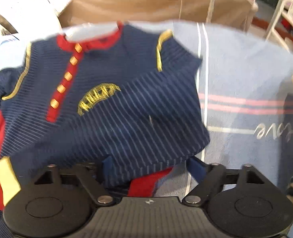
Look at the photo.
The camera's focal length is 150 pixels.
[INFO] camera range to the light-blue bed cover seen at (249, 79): 6.7 in
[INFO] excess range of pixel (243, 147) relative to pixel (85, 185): 2.8 in
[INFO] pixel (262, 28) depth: 49.4 in
